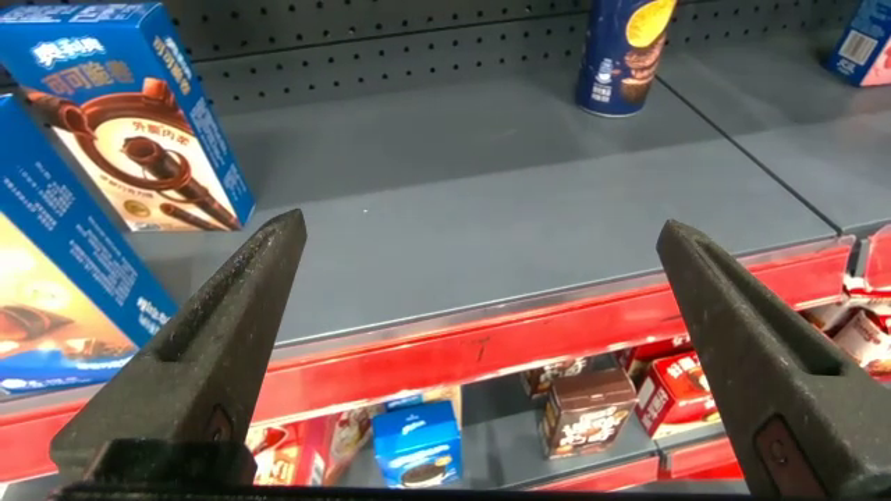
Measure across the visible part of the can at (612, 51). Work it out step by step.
Real size ≈ 6.0 cm
Edge pixels: (584, 46), (657, 61)
Apparent size = √((657 − 584)² + (61 − 46)²) = 75 px
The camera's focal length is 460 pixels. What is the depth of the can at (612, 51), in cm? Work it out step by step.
Distance from the camera = focal length × real size ÷ apparent size = 460 × 6.0 ÷ 75 = 36.8 cm
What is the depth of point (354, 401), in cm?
28.2
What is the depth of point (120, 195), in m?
0.305
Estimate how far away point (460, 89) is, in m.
0.441
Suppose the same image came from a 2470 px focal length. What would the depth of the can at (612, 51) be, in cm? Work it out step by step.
Distance from the camera = focal length × real size ÷ apparent size = 2470 × 6.0 ÷ 75 = 197.6 cm
